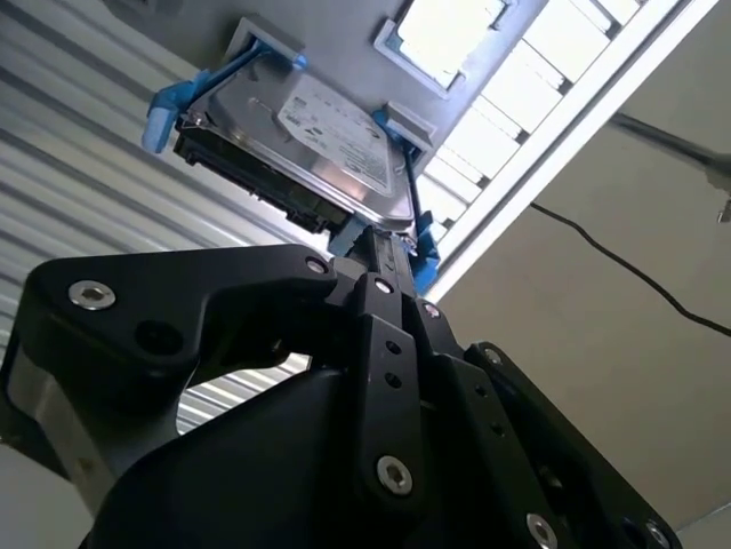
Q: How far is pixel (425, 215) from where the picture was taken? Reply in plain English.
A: The range from the camera to pixel (425, 215) is 198 millimeters.
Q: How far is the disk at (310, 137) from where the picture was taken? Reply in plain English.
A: The range from the camera to the disk at (310, 137) is 186 millimeters.
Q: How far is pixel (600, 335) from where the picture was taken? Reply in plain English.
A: The range from the camera to pixel (600, 335) is 1437 millimeters.
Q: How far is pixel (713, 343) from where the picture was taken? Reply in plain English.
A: The range from the camera to pixel (713, 343) is 1476 millimeters.
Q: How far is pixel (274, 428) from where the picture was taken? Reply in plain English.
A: The range from the camera to pixel (274, 428) is 72 millimeters.
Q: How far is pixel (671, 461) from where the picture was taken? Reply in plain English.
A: The range from the camera to pixel (671, 461) is 1860 millimeters.
